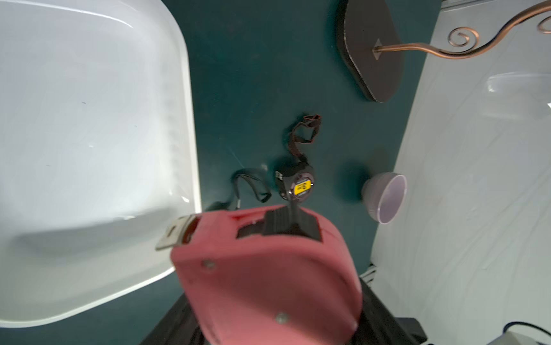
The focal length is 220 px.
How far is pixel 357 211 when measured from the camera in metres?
0.528

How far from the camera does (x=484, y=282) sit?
484 mm

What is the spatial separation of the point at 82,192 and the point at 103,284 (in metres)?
0.086

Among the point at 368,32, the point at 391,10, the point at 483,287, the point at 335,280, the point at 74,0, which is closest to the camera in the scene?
the point at 335,280

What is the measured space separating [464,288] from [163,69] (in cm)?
72.8

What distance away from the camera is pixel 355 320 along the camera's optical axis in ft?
0.233

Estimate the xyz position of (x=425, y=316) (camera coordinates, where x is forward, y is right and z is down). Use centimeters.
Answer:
(57.5, 39.8, 35.6)

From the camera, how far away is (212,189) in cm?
29.5

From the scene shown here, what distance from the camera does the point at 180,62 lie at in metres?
0.176

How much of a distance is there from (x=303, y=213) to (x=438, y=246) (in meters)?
0.645

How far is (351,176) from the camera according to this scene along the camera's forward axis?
476 mm

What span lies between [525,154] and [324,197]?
420 mm

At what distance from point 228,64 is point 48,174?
20.4 centimetres

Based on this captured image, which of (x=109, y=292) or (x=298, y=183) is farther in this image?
(x=298, y=183)

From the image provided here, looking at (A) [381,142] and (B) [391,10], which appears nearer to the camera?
(B) [391,10]

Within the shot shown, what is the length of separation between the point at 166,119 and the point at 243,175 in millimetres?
123

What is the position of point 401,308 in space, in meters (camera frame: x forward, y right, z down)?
(0.619, 0.362, 0.361)

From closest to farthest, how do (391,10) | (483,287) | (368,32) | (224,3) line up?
(224,3) < (368,32) < (391,10) < (483,287)

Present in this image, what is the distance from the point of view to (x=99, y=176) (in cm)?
21.9

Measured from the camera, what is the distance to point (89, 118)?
20.2 centimetres

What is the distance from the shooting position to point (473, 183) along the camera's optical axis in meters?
0.491

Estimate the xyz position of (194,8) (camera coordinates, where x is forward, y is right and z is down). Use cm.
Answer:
(22.5, -8.5, -16.3)

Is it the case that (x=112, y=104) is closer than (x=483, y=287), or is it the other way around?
(x=112, y=104)
